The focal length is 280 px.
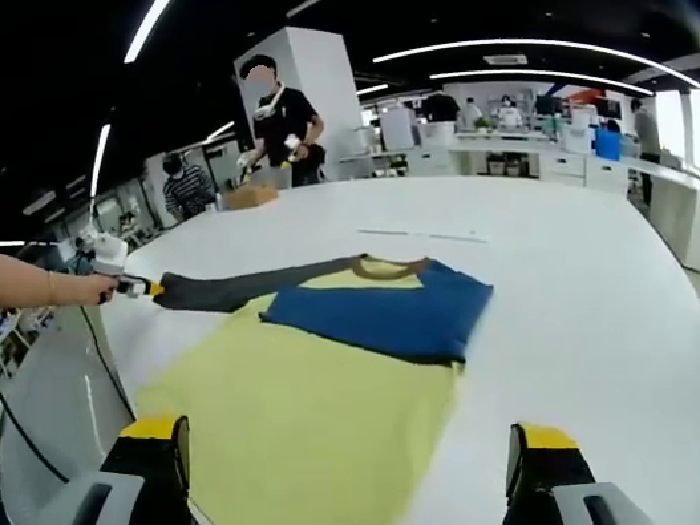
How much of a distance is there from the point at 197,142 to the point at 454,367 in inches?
229.07

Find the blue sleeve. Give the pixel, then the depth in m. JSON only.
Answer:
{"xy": [384, 310], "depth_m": 0.351}

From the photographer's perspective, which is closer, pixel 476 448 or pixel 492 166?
pixel 476 448

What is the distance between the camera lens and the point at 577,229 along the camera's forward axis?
0.46 metres

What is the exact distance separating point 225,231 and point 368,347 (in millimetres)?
889

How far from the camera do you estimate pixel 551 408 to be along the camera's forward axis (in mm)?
173

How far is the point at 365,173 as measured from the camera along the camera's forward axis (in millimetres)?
2999

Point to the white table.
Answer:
(597, 322)

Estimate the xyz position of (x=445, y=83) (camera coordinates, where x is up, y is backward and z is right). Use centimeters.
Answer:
(426.4, -536.5, 221.9)

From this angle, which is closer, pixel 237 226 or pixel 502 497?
pixel 502 497

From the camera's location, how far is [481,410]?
199 millimetres

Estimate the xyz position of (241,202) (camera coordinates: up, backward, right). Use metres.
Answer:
(0.315, -1.344, -0.551)

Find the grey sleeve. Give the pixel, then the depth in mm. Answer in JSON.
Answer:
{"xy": [239, 289], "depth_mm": 508}

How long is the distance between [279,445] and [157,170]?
5.83 m

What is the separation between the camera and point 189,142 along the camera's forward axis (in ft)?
14.52

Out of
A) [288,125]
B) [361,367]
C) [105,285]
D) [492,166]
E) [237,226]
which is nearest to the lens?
[361,367]

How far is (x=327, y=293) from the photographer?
0.42 metres

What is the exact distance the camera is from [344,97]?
2.86 metres

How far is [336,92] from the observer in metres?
2.76

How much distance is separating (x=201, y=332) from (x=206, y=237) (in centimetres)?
73.6

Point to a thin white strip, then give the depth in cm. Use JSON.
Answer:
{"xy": [424, 234], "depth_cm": 56.5}
